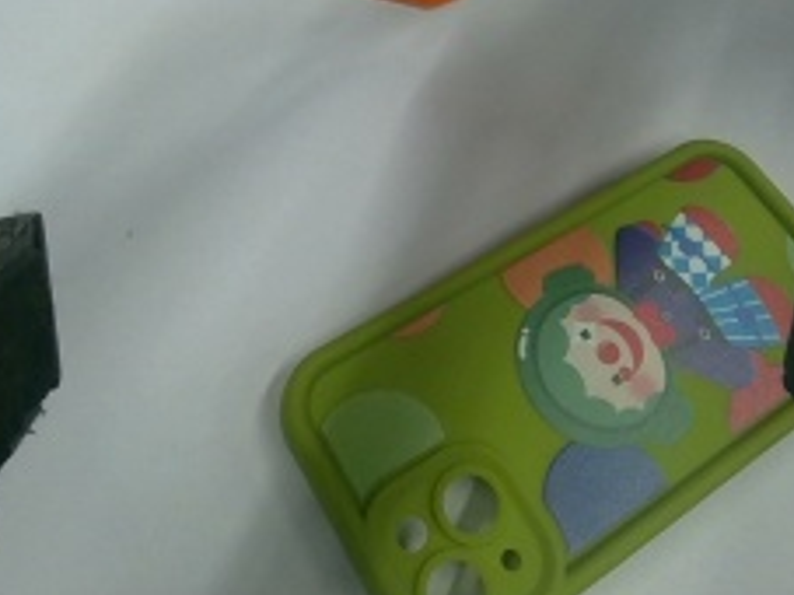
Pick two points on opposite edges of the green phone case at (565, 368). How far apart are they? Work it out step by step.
Physical size ≈ 7.4 cm
Endpoints: (498, 249), (656, 529)
Size in pixels = sqrt((656 - 498)^2 + (529 - 249)^2) = 322 px
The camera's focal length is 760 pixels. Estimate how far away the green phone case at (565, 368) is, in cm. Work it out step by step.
Distance from the camera = focal length * physical size / size in pixels = 760 * 7.4 / 322 = 17.5 cm
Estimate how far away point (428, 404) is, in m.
0.18
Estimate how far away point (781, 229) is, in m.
0.21
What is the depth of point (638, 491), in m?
0.17
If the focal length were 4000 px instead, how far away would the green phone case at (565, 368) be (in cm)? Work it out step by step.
Distance from the camera = focal length * physical size / size in pixels = 4000 * 7.4 / 322 = 91.9 cm
